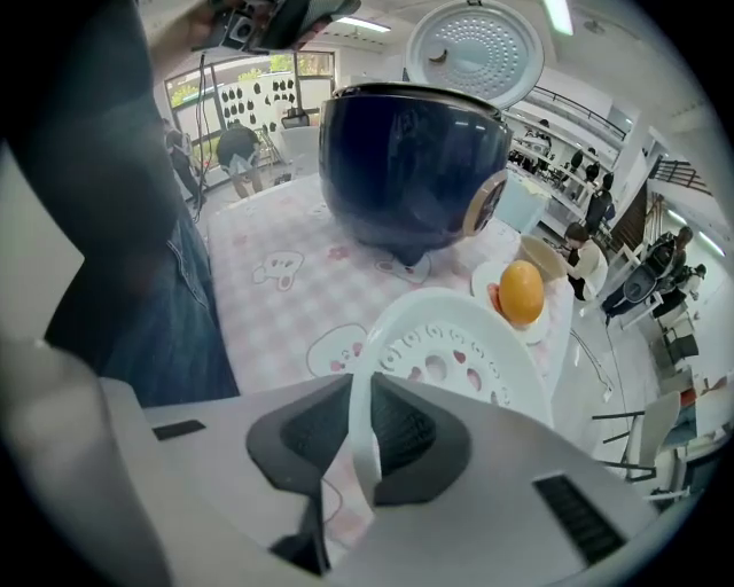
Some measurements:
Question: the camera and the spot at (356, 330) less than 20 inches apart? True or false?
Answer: true

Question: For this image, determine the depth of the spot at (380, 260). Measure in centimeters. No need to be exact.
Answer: 28

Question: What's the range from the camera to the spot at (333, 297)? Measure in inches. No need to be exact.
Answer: 9

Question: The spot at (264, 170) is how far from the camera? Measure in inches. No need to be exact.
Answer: 116

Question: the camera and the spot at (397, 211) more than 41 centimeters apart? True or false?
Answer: false

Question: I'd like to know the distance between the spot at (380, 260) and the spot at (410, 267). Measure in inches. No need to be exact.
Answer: 2

